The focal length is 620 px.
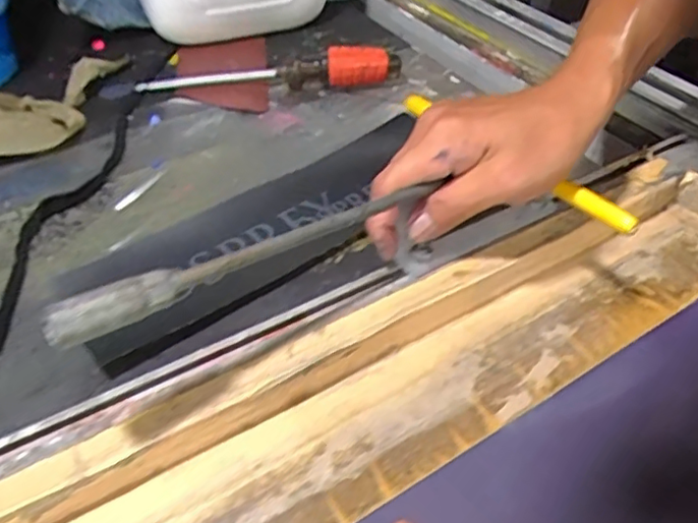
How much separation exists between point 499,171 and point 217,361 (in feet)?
0.593

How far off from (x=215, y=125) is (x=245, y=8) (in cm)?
14.2

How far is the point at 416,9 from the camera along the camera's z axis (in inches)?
27.56

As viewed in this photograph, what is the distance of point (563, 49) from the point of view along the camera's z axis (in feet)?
1.924

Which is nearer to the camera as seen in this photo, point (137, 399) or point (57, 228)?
point (137, 399)

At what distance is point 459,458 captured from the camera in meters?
0.312

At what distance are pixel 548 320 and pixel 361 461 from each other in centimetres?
14.7

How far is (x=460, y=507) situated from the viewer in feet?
0.970

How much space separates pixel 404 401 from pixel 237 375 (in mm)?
91

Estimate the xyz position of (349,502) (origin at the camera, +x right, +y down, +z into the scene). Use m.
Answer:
(0.000, 0.115, 0.296)

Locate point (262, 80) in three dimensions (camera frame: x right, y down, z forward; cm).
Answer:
(-8.0, -16.5, 56.9)

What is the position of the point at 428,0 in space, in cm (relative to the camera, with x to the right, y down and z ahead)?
(8.9, -29.2, 69.7)

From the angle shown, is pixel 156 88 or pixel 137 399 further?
pixel 156 88

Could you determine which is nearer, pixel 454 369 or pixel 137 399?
pixel 137 399

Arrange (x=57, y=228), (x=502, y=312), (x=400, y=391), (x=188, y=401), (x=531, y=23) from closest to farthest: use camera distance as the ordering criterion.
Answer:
1. (x=188, y=401)
2. (x=400, y=391)
3. (x=502, y=312)
4. (x=57, y=228)
5. (x=531, y=23)

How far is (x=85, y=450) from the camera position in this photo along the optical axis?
285 mm

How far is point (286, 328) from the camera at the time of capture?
0.346 m

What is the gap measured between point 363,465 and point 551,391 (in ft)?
0.371

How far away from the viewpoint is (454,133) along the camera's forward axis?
1.090 ft

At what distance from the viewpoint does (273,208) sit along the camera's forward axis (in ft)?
1.462

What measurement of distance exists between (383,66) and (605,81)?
24.6cm

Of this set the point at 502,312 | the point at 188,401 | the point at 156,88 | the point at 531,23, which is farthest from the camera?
the point at 531,23

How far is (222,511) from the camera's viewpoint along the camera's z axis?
0.291 m
